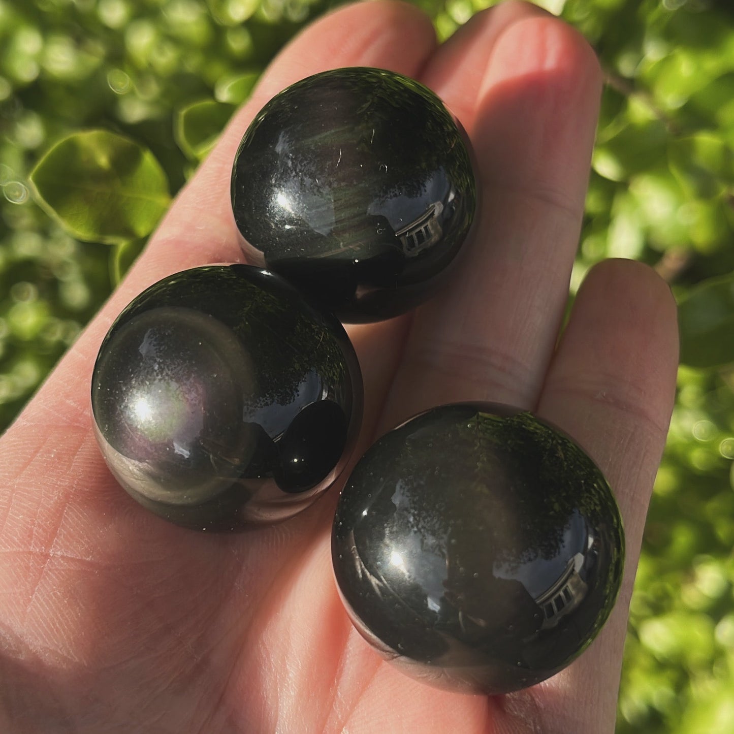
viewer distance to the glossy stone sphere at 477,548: 6 in
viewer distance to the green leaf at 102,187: 8 in
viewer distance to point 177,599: 7 in
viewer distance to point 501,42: 8 in
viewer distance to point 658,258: 8 in
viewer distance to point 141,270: 8 in
